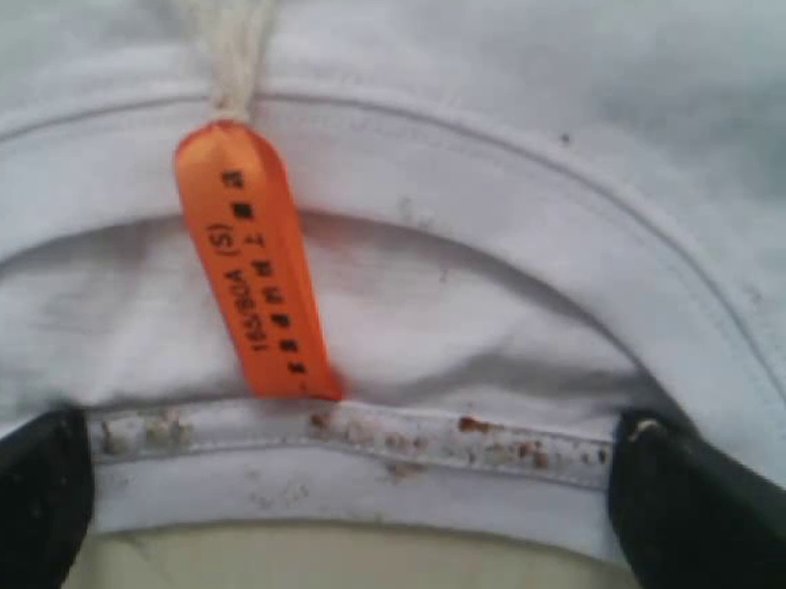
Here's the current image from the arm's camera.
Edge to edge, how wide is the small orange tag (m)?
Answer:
My estimate is 0.014 m.
